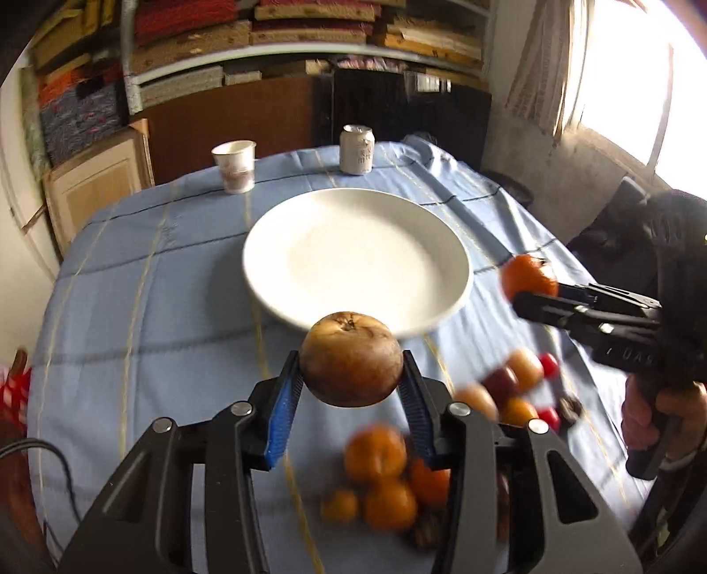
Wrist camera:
Which object has the smaller footprint in reality, the paper cup or the brownish round fruit at (x=351, y=359)?

The brownish round fruit.

The brownish round fruit at (x=351, y=359) is fixed. To meet it, should the drink can go farther from the camera or closer to the camera? Reply with one of those two words.

Closer.

Which way must the paper cup move to reach the white plate at (x=353, y=247), left or right?

Right.

Toward the paper cup: does the brownish round fruit at (x=351, y=359) go closer to the camera or farther from the camera?

Farther.

